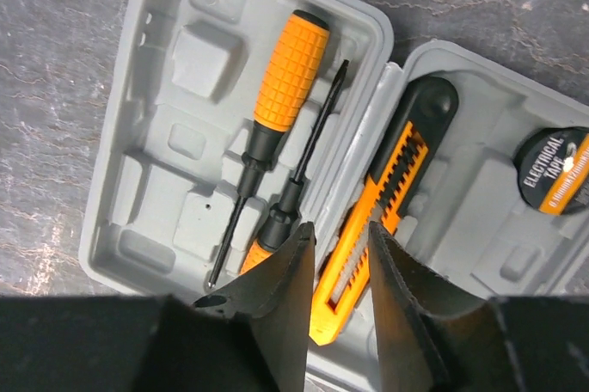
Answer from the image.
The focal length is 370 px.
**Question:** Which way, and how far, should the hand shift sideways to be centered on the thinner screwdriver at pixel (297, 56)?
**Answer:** Probably 0.8 inches left.

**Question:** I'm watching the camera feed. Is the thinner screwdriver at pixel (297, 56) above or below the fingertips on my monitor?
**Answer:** The thinner screwdriver at pixel (297, 56) appears above the fingertips in the photo.

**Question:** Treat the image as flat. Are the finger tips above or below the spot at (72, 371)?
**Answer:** The finger tips appear above the spot at (72, 371) in the image.

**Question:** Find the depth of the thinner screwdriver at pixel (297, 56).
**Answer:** Roughly 6.7 inches.

